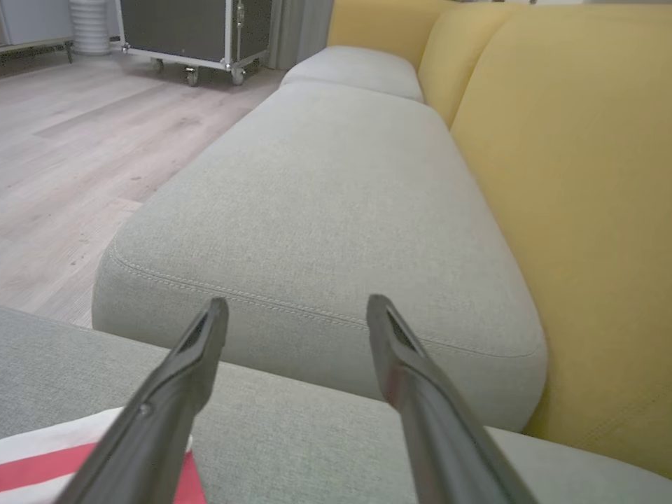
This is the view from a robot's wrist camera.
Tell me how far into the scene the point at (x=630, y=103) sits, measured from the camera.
460 millimeters
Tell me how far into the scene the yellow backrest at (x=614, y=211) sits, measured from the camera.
429 millimeters
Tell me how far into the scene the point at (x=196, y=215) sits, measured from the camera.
426 millimeters
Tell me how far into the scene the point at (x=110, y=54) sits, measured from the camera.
2509 millimeters
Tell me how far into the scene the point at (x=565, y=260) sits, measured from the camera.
476 millimeters
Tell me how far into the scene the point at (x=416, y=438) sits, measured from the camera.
76 millimeters
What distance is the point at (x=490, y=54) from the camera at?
1073 millimeters
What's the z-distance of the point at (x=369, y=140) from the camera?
745 millimeters
